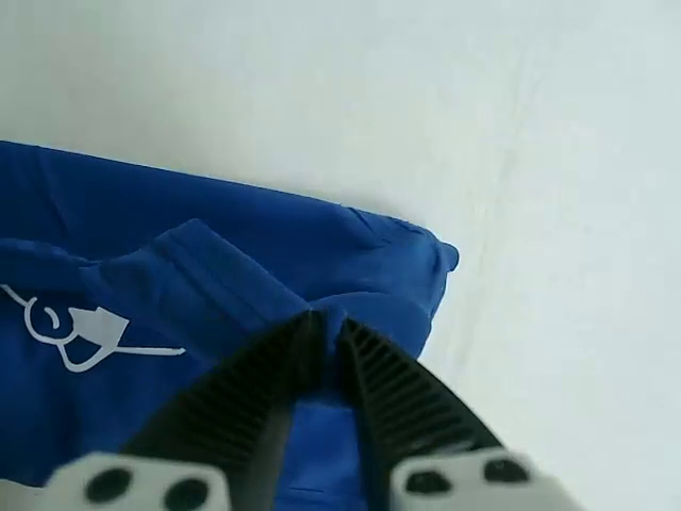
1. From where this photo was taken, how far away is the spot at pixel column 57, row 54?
~24.0 centimeters
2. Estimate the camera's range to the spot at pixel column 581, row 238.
~27.5 centimeters
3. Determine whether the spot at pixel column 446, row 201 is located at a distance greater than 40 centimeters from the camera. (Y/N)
N
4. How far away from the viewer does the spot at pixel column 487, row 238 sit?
~26.8 centimeters
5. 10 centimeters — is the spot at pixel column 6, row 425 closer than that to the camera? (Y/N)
N
